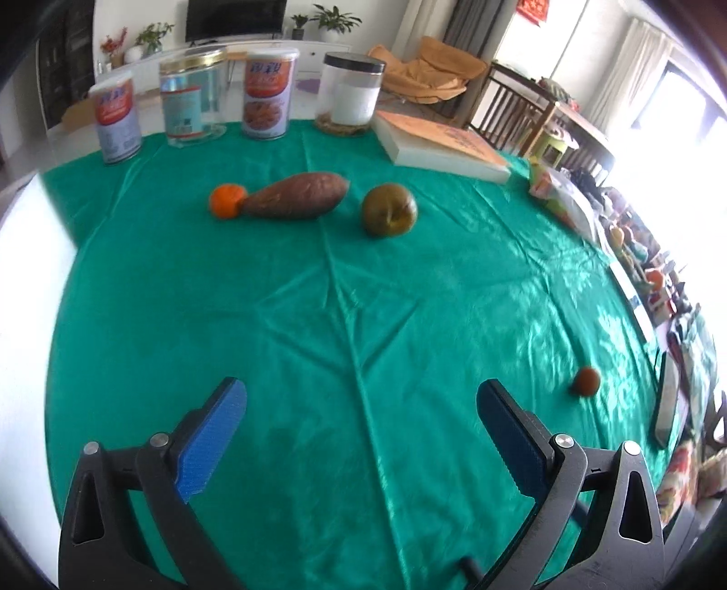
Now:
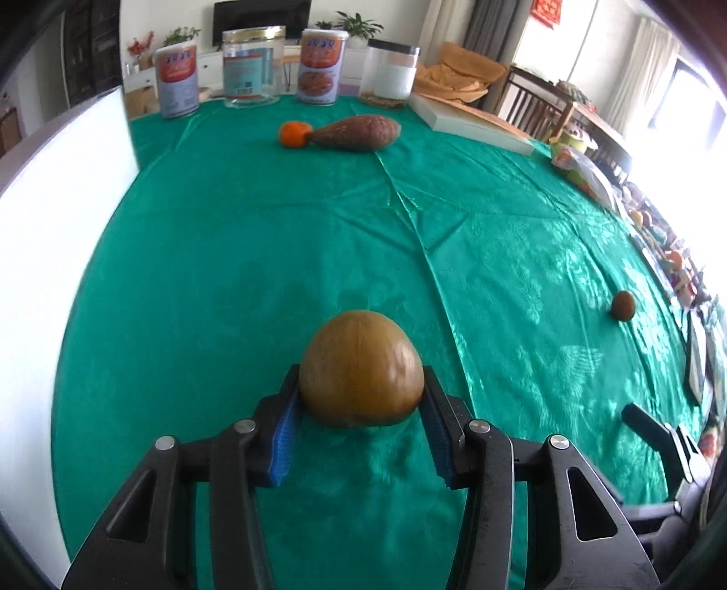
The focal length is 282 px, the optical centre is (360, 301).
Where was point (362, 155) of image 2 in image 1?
[302, 225]
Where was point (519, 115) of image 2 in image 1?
[498, 112]
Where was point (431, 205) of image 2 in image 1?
[375, 296]
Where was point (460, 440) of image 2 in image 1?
on the gripper
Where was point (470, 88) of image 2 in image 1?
[448, 86]
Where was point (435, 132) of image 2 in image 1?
[397, 167]
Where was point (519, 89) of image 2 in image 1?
[499, 86]
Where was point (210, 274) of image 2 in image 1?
[150, 408]
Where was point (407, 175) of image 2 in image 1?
[352, 250]
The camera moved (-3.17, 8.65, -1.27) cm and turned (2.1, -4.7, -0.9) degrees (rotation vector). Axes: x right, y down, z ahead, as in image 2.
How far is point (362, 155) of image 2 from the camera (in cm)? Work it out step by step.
In image 1: (302, 225)
Lens distortion: too large to triangulate
Depth by eye ≈ 25.8 cm
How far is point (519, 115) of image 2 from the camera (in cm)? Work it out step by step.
In image 1: (498, 112)
Lens distortion: too large to triangulate
Depth by eye ≈ 156.5 cm
